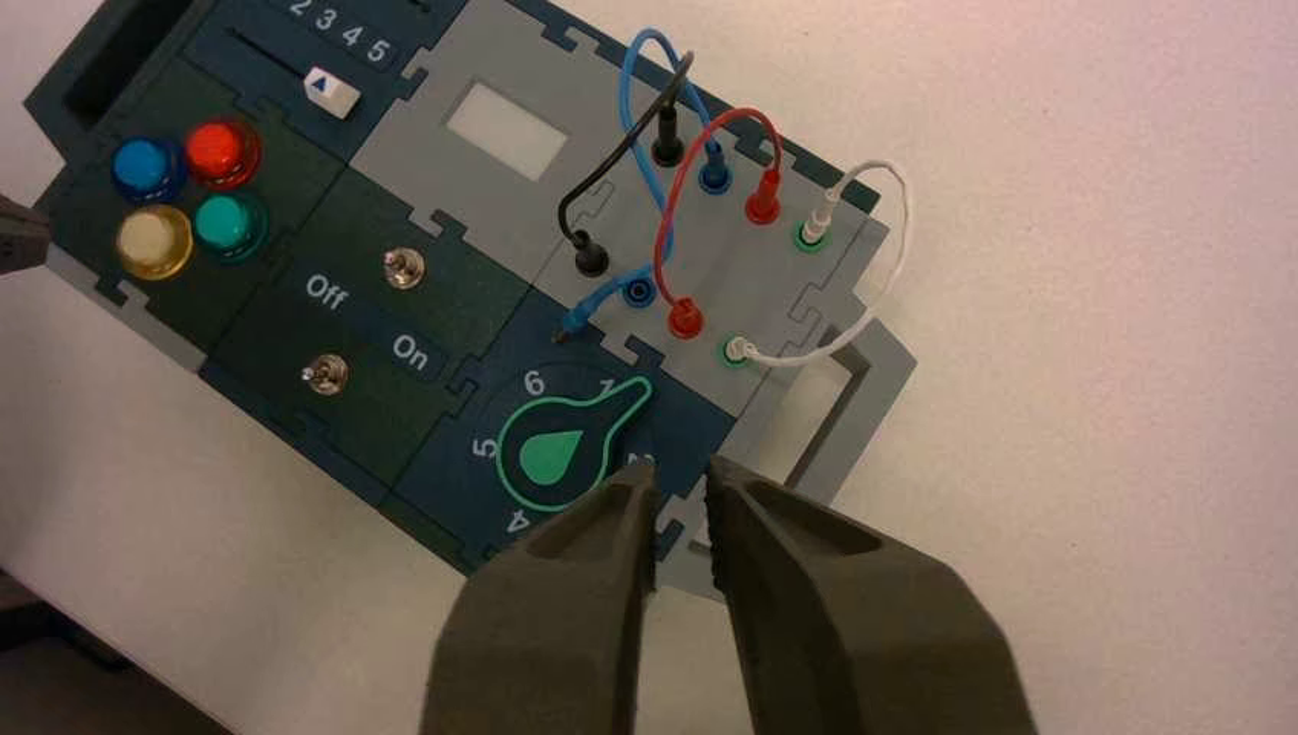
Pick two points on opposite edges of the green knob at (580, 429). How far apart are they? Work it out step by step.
True size: about 6.5 cm
Edges: (502, 485), (650, 381)
Size in pixels = sqrt((650 - 502)^2 + (485 - 381)^2) = 181 px
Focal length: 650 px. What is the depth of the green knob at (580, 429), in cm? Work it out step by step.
Distance = focal length * true size / size in pixels = 650 * 6.5 / 181 = 23.3 cm
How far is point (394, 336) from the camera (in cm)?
26.7
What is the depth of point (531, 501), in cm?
23.3
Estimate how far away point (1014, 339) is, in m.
0.34
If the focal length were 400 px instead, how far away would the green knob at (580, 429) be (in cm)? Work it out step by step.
Distance = focal length * true size / size in pixels = 400 * 6.5 / 181 = 14.4 cm
